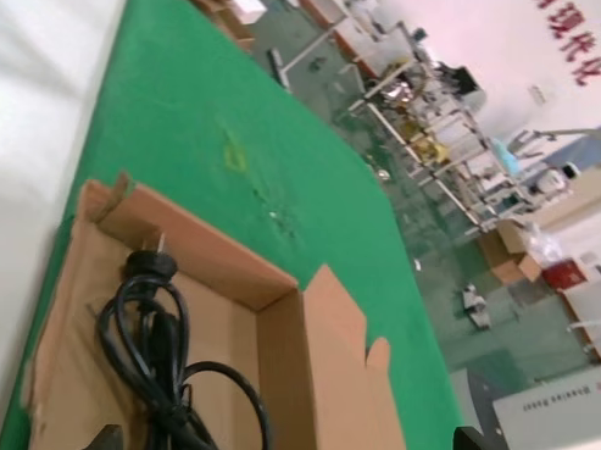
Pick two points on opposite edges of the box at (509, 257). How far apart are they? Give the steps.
Actual size ≈ 62.0 cm
Opposite edges: (494, 230), (522, 280)
Size in pixels = √((522 − 494)² + (280 − 230)²) = 57 px
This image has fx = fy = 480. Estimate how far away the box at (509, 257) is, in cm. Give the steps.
Depth = focal length × actual size ÷ size in pixels = 480 × 62.0 ÷ 57 = 522.1 cm
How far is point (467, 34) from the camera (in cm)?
507.8
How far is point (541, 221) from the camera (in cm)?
606.3
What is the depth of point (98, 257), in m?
0.341
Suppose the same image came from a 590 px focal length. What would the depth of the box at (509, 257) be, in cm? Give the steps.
Depth = focal length × actual size ÷ size in pixels = 590 × 62.0 ÷ 57 = 641.8 cm
